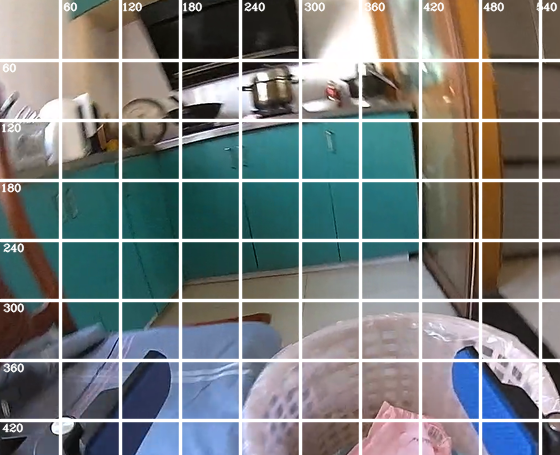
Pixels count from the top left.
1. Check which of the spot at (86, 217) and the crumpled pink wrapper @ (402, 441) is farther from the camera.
the spot at (86, 217)
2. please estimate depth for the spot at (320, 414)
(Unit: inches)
13.3 inches
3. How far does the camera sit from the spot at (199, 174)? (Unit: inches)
64.4 inches
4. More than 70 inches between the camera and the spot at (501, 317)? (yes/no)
no
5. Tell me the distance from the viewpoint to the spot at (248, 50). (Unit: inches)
71.1 inches
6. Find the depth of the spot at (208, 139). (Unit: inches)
62.4 inches
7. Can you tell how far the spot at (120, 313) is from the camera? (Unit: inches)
47.4 inches
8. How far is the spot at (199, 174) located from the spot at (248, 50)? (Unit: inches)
32.2 inches
